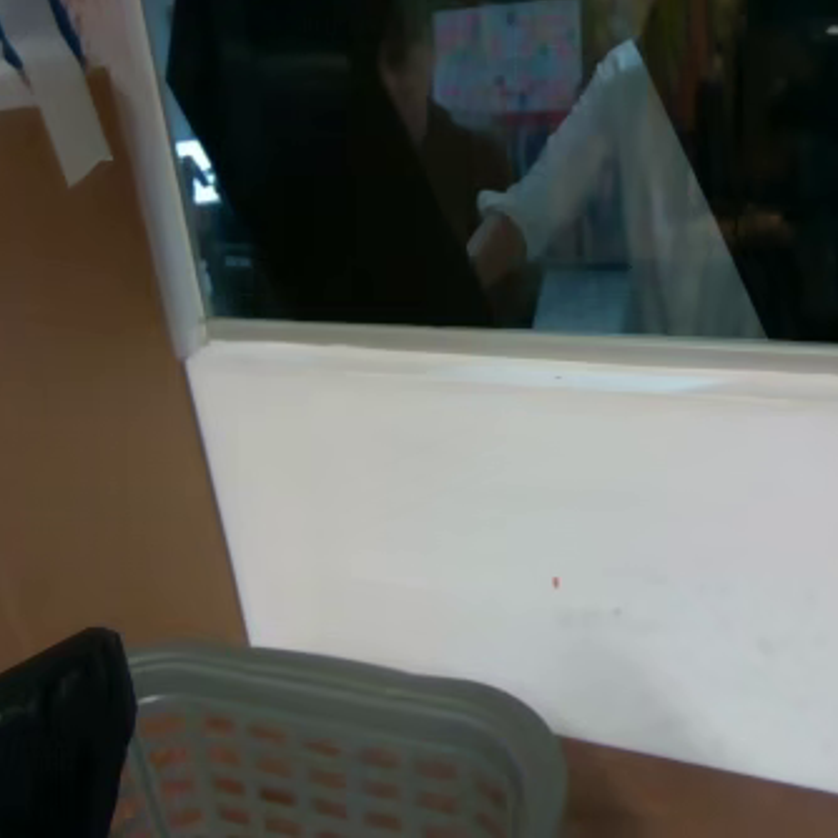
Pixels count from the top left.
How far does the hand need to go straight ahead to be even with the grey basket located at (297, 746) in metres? 0.249 m.
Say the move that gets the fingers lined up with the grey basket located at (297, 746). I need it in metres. 0.121 m to the left / 0.309 m down.
